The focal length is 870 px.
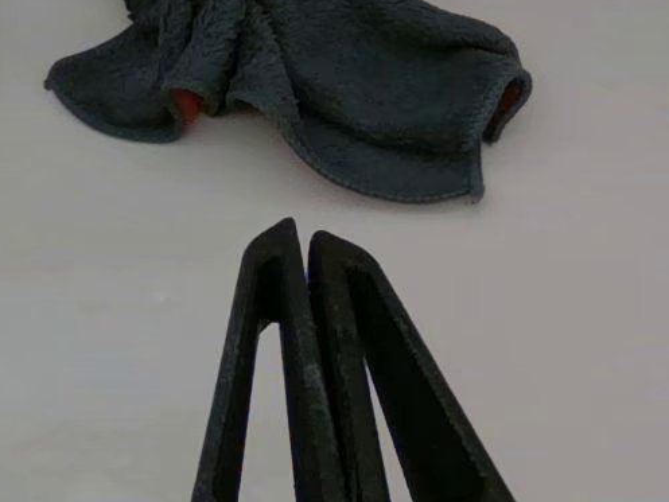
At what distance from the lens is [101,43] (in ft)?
1.172

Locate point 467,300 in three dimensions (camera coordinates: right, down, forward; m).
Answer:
(0.045, 0.017, 0.304)

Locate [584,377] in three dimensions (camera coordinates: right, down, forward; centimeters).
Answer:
(8.1, 4.2, 29.2)

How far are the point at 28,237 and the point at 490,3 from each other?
218 mm

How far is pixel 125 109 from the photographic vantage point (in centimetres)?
32.7

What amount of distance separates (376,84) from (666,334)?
0.135 metres

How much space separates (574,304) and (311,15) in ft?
0.463

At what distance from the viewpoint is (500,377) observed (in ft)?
0.950

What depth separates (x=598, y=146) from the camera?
1.135 feet

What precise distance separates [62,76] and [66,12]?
0.151 ft

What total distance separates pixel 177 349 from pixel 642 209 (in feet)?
0.584

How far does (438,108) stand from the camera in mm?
324

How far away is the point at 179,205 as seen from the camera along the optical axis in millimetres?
318

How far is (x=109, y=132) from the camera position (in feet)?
1.088

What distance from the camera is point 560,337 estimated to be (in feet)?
0.983

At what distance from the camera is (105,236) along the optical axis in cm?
30.8

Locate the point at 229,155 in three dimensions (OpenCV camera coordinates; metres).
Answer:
(-0.041, -0.036, 0.332)

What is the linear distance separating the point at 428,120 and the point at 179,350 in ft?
0.404
